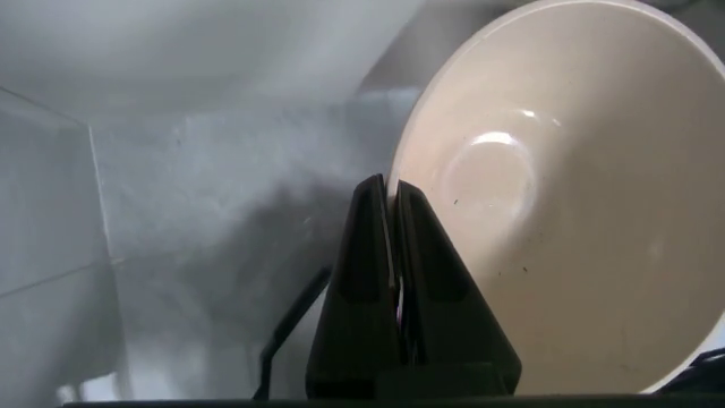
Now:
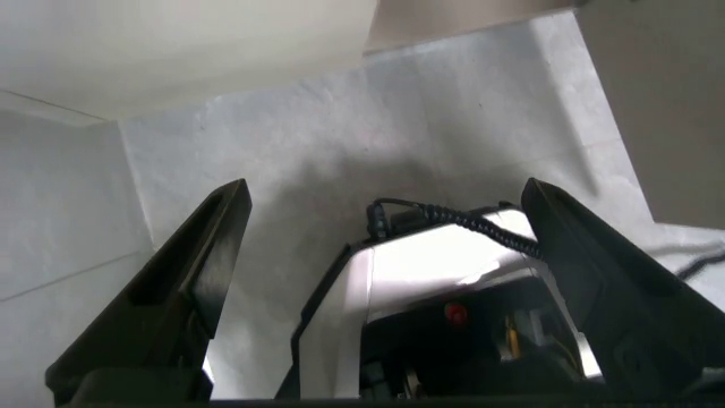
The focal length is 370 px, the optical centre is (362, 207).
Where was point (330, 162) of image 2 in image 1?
[303, 187]
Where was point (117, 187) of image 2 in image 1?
[82, 194]
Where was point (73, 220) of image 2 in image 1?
[39, 226]
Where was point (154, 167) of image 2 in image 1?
[122, 176]
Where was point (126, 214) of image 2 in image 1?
[88, 223]
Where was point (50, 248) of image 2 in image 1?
[16, 254]
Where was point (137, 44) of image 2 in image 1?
[160, 63]
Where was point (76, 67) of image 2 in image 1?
[90, 75]
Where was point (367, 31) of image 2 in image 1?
[363, 76]
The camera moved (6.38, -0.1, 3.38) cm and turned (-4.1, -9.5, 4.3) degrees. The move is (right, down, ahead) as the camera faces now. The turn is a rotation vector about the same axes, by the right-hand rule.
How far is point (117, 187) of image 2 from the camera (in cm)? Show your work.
In image 1: (82, 194)
Lens distortion: small
Without the rotation = (82, 194) rotated by (4.1, 9.5, -4.3) degrees = (167, 187)
Disparity in x = 167 - 117 = 50 px
Pixels from centre = 167 - 362 = -195 px
Depth = (focal length * move right - pixels from centre * move ahead) / disparity = (370 * 6.38 - (-195) * 3.38) / 50 = (2360.6 - (-659.1)) / 50 = 3019.7 / 50 = 60.4 cm
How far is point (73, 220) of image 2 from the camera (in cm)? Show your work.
In image 1: (39, 226)
Lens distortion: small
Without the rotation = (39, 226) rotated by (4.1, 9.5, -4.3) degrees = (136, 218)
Disparity in x = 136 - 73 = 63 px
Pixels from centre = 136 - 362 = -226 px
Depth = (focal length * move right - pixels from centre * move ahead) / disparity = (370 * 6.38 - (-226) * 3.38) / 63 = (2360.6 - (-763.88)) / 63 = 3124.48 / 63 = 49.6 cm
